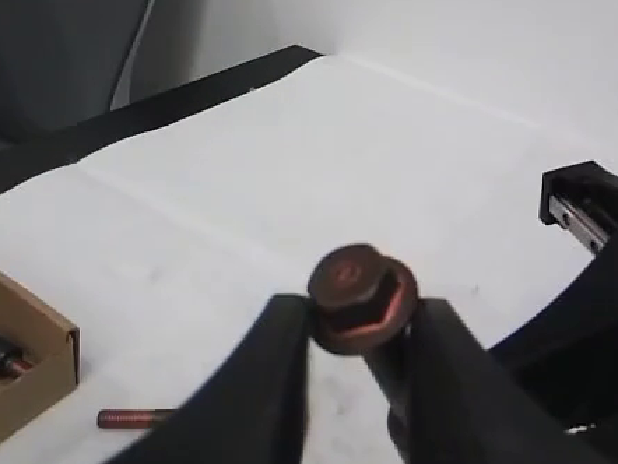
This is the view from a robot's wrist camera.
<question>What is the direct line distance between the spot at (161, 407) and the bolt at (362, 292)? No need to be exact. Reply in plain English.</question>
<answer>Looks like 12 inches.</answer>
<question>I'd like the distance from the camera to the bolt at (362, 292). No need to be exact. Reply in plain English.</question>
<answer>It's 4 inches away.</answer>
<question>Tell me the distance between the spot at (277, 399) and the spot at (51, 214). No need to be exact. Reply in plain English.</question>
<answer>approx 19 inches</answer>
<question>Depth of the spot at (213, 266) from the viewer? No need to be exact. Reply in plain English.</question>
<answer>That's 20 inches.</answer>
